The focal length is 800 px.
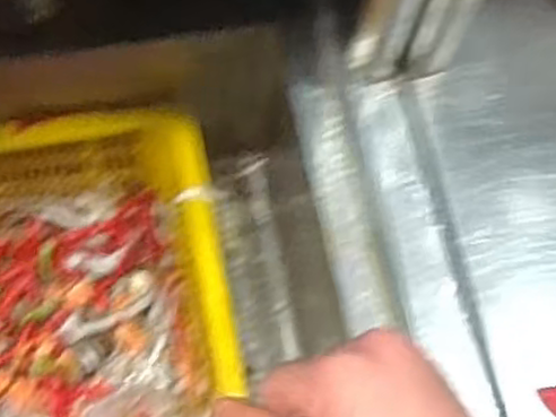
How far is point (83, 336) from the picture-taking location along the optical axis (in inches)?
31.03

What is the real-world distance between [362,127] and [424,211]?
3.50 inches

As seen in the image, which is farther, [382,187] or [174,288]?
[174,288]

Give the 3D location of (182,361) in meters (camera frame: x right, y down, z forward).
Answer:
(-0.095, 0.152, 0.785)

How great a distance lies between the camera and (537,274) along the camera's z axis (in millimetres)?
634

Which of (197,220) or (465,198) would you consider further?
(197,220)

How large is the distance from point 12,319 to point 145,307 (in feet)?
0.463

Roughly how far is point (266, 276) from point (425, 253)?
0.270 metres

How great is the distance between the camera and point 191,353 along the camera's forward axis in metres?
0.777

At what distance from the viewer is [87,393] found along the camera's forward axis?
0.763 metres

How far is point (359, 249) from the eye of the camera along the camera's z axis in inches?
25.69

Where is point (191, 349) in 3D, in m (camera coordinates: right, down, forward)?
(-0.085, 0.139, 0.778)

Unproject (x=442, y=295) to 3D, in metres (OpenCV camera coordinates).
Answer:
(0.122, 0.067, 0.629)

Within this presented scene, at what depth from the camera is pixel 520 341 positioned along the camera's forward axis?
0.612 metres

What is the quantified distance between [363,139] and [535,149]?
0.134m

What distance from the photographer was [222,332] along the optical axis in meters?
0.726

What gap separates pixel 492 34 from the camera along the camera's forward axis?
73.0 cm

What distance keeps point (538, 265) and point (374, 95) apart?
0.618 feet

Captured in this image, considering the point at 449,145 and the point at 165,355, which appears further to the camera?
the point at 165,355

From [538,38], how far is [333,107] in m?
0.181

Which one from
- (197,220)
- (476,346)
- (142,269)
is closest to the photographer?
(476,346)

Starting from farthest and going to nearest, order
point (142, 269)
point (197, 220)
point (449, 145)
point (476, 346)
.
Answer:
1. point (142, 269)
2. point (197, 220)
3. point (449, 145)
4. point (476, 346)

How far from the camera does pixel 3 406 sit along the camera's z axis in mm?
772
